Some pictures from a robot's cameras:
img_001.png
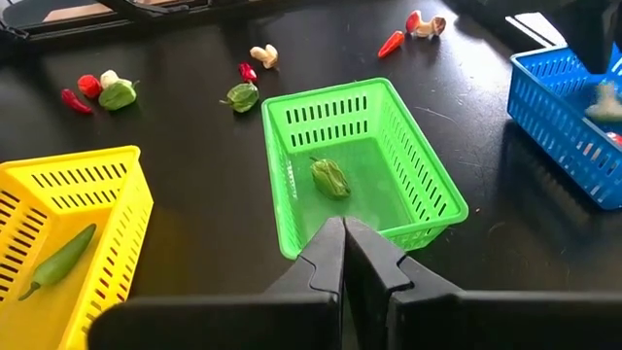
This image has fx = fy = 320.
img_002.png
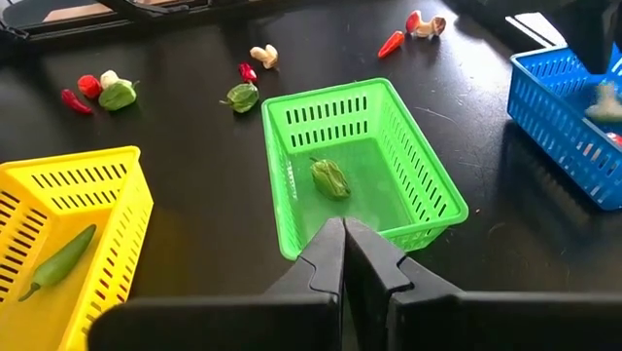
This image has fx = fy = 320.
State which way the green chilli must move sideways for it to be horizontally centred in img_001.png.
right

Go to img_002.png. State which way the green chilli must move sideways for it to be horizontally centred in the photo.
right

